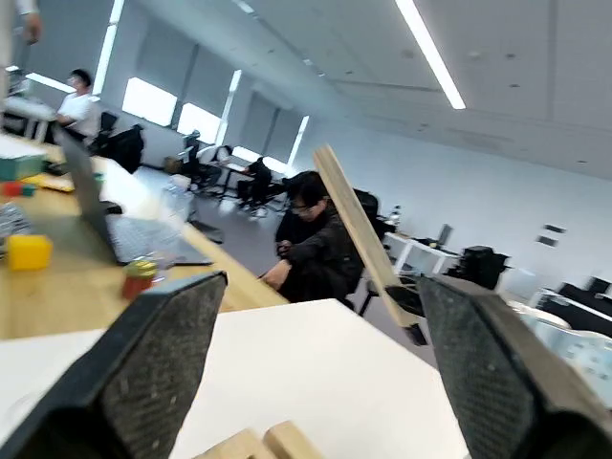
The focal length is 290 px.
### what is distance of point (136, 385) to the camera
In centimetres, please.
5.5 centimetres

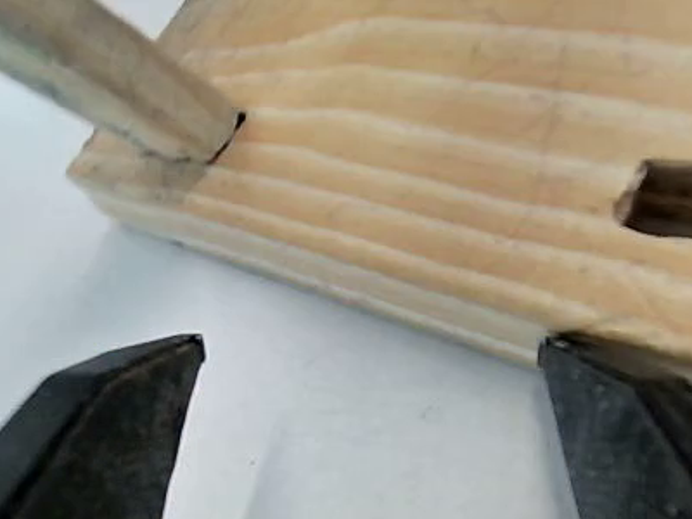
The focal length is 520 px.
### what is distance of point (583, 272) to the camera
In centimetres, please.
8.8 centimetres

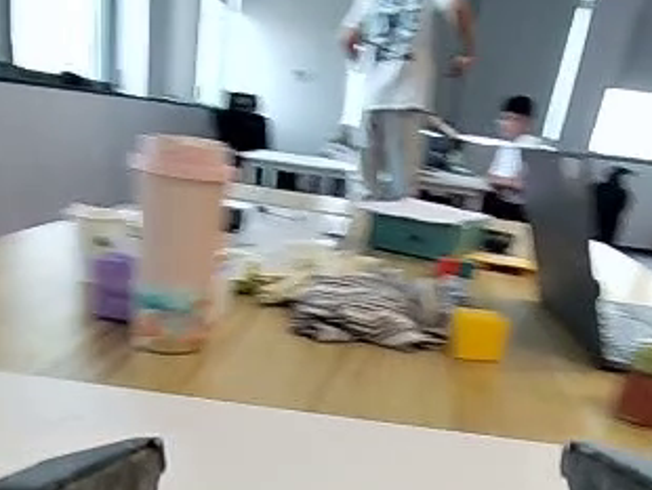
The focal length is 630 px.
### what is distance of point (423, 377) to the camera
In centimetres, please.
53.4 centimetres

